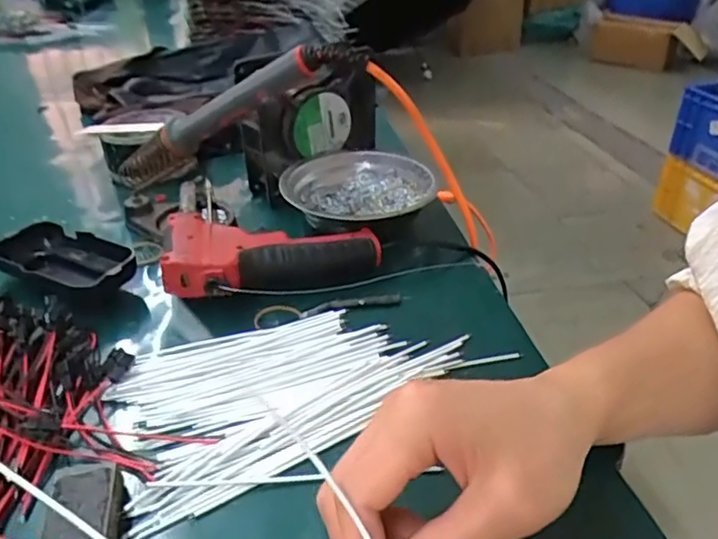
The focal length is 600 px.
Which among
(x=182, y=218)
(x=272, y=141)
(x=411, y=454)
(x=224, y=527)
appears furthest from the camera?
(x=272, y=141)

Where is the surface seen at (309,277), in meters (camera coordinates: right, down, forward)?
(-0.033, 0.006, 0.404)

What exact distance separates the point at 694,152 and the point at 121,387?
1.915 meters

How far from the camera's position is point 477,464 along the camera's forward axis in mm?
208

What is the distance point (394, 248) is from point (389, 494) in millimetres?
253

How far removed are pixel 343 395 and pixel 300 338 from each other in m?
0.056

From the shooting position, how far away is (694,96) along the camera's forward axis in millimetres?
1830

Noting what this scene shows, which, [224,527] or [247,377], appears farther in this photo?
[247,377]

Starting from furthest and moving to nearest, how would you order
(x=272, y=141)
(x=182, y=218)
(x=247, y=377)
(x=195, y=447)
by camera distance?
(x=272, y=141) → (x=182, y=218) → (x=247, y=377) → (x=195, y=447)

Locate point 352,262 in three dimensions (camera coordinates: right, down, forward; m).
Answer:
(-0.005, -0.005, 0.420)

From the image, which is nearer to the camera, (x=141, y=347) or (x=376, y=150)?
(x=141, y=347)

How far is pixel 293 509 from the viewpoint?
0.935 ft

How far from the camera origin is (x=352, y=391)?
13.12 inches

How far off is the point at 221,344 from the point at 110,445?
8.7cm

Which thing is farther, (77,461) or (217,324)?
(217,324)

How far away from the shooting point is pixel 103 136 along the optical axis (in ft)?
1.913

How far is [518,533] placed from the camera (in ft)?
0.680

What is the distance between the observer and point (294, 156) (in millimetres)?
546

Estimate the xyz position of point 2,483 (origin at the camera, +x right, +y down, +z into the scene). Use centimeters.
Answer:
(-17.0, 10.2, 28.7)

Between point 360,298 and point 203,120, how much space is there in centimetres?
15.9

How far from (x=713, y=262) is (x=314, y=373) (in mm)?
229

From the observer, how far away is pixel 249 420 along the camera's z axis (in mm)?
324

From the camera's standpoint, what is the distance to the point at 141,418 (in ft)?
1.078
